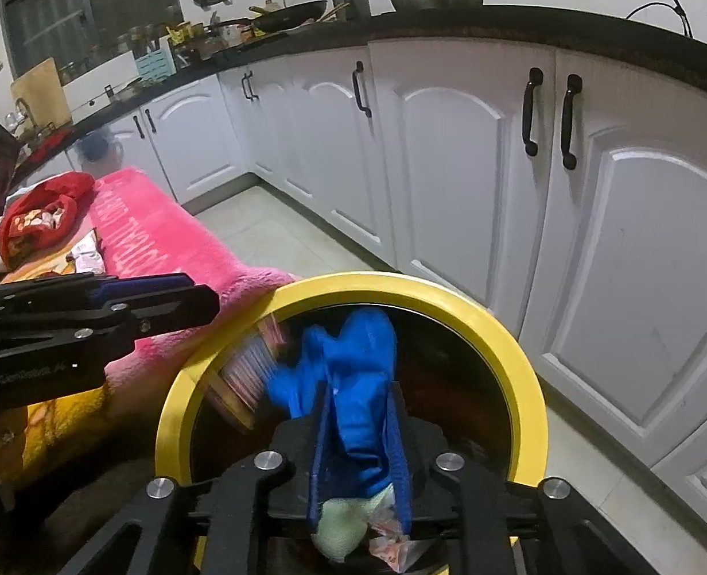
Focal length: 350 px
Find the distance between the blurred striped wrapper seen at 252,366 and pixel 226,68. In inches, please.
=> 60.4
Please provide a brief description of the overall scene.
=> The photo shows a kitchen with white cabinets beneath a dark, curved countertop. In the foreground, a black gripper is positioned over a round container with a yellow rim, and a crumpled blue item is visible there. A bright pink covering and several assorted items lie to the left.
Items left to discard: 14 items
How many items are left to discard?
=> There are 14 items left to discard.
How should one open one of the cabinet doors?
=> Pull gently on its handle.
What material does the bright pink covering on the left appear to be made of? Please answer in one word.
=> Fabric
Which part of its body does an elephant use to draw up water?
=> Its trunk
